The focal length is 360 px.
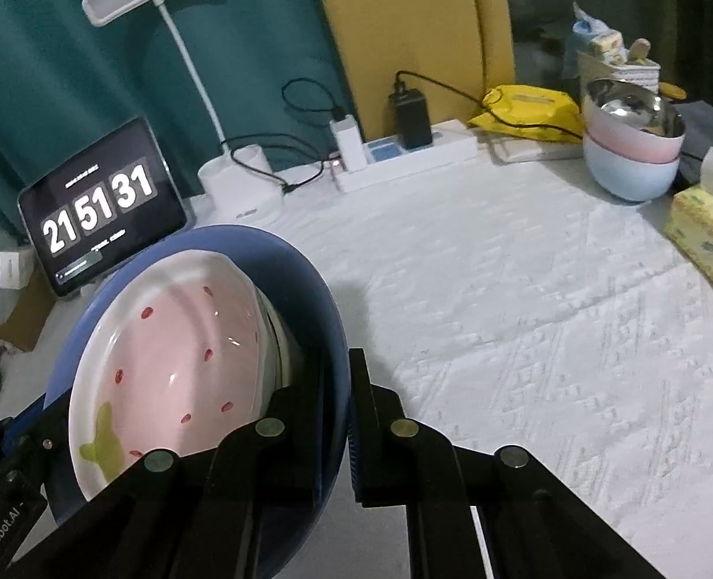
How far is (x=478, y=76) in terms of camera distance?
1.289 ft

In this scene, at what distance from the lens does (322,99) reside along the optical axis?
1.407 ft

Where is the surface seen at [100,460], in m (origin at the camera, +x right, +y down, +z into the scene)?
(-0.114, 0.082, 0.119)

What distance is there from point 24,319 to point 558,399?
616 mm

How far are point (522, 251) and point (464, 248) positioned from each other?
55 mm

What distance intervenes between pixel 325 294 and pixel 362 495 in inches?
2.62

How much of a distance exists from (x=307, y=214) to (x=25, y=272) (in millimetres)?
413

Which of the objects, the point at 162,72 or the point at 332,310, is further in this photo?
the point at 162,72

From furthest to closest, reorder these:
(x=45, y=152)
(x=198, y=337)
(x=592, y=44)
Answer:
(x=45, y=152)
(x=592, y=44)
(x=198, y=337)

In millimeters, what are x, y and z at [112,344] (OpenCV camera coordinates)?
(-121, 30, 148)

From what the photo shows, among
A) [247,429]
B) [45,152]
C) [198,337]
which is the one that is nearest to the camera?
[247,429]

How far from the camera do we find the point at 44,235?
36.5 cm

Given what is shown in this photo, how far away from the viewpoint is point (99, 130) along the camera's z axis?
1.251ft

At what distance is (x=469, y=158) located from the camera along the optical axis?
417 millimetres

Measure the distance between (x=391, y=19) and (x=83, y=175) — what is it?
1.491ft

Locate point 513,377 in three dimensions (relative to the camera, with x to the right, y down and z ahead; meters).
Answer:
(0.111, 0.063, 0.231)

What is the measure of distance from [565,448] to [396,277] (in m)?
0.202

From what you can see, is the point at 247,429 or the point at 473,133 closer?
the point at 247,429

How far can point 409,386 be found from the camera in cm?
24.8

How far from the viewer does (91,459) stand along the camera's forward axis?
11.5cm

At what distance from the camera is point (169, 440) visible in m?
0.153

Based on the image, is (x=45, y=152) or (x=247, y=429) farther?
(x=45, y=152)

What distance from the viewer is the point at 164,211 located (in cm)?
42.0
